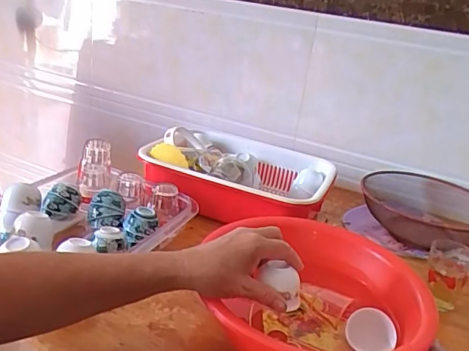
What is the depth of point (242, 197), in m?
0.784
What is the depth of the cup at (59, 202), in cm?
67.5
